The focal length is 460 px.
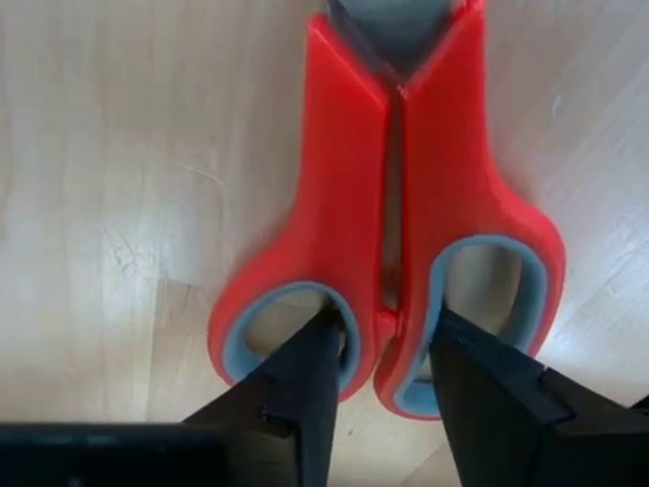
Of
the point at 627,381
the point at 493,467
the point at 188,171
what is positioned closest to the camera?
the point at 493,467

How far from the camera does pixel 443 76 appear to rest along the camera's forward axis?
68 millimetres

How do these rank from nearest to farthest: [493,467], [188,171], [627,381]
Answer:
[493,467] → [188,171] → [627,381]

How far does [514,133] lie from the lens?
0.083 metres

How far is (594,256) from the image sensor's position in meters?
0.102

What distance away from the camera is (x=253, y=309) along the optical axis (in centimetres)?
9.9

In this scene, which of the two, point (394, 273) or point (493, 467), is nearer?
point (493, 467)

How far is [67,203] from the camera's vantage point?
0.096m

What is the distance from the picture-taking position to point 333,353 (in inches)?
3.78

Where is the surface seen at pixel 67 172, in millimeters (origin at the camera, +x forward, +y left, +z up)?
(91, 51, 14)

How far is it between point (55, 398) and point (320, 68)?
13.6 centimetres

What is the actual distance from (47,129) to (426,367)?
0.101 meters

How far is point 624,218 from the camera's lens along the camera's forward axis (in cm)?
9.5

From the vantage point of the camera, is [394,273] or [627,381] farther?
[627,381]

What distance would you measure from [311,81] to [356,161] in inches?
0.58

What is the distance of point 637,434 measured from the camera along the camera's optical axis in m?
0.039

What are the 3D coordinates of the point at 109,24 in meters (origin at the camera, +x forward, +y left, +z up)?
(0.074, 0.034, 0.035)

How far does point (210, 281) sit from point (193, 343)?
0.025 meters

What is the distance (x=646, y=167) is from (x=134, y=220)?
10.4 centimetres

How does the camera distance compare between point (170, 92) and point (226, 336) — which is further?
point (226, 336)

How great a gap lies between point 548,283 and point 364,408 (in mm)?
74

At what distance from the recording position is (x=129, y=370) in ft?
0.437

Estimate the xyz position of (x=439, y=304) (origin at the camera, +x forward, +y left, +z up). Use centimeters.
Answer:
(9.5, -2.4, -1.3)
